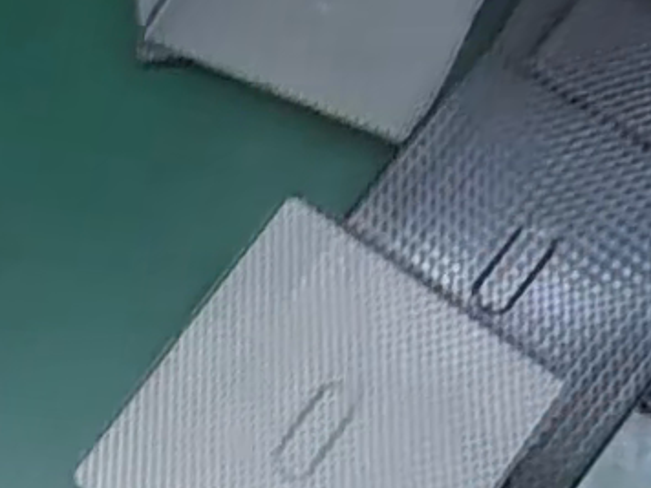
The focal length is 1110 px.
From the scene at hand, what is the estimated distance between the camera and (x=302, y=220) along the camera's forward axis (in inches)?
13.48

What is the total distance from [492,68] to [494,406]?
0.109 m

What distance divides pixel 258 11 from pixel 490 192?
102 mm

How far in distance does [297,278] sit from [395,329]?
0.108 ft

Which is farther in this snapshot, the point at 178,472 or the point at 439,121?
the point at 439,121

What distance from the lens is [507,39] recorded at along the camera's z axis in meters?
0.369

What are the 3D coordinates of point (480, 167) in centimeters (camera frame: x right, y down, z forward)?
(4.7, -2.4, 34.8)

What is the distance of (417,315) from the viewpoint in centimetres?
33.6

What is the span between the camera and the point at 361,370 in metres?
0.332

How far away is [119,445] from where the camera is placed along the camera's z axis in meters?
0.320

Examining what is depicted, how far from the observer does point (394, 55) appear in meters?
0.372

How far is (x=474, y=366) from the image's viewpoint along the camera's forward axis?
0.331 metres

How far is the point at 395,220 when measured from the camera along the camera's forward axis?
13.52 inches

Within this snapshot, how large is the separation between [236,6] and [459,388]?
0.493 feet

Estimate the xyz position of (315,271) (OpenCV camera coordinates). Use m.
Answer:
(-0.003, 0.008, 0.339)

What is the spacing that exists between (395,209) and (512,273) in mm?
39

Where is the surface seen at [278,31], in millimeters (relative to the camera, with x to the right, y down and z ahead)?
(-16, -72, 377)

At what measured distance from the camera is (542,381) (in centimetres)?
32.9

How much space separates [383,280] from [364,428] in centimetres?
4.5
